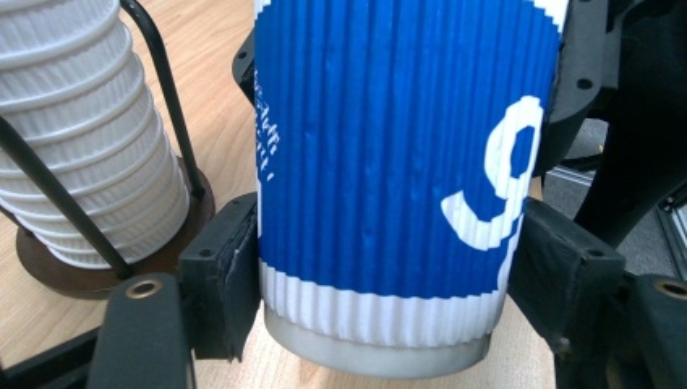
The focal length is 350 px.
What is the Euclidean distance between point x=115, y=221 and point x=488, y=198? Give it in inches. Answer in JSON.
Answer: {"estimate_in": 6.7}
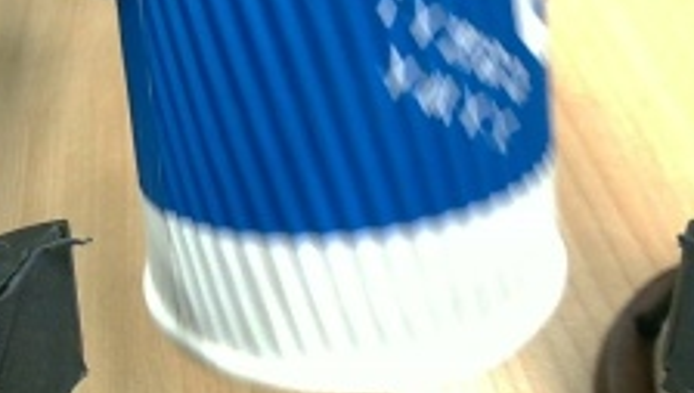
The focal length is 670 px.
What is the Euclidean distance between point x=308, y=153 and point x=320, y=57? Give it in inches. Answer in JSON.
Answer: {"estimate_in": 0.5}
